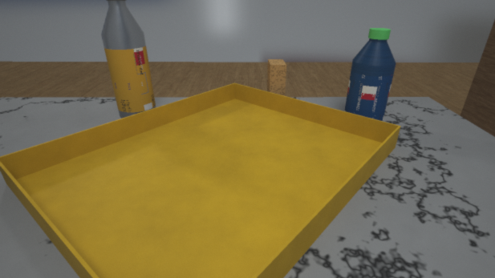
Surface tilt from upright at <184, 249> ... 90°
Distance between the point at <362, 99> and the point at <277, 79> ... 16 centimeters
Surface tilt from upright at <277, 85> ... 0°
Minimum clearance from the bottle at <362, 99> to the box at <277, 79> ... 12 centimeters
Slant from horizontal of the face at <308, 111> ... 90°
